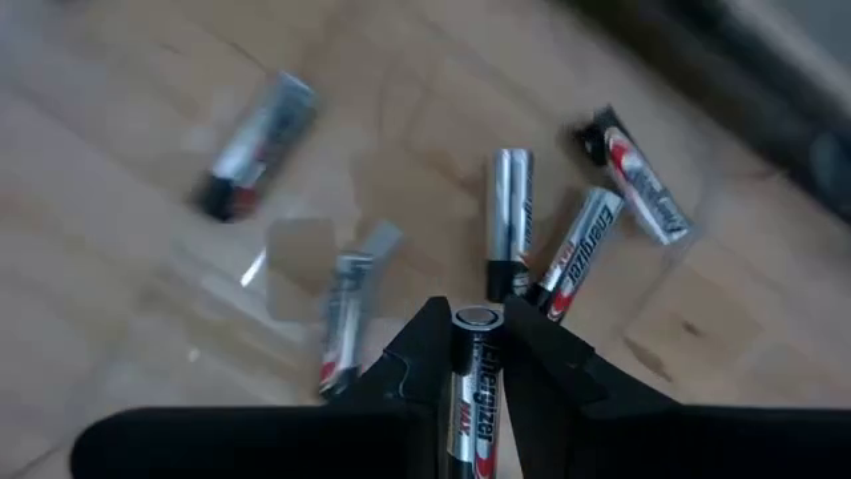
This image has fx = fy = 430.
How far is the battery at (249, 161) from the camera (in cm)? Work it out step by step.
Real size ≈ 5.2 cm
Endpoints: (212, 217), (302, 82)
Apparent size = √((302 − 212)² + (217 − 82)²) = 162 px
Depth = focal length × real size / apparent size = 430 × 5.2 / 162 = 13.8 cm
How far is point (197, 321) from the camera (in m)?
0.156
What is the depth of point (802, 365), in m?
0.170
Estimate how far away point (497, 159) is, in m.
0.148
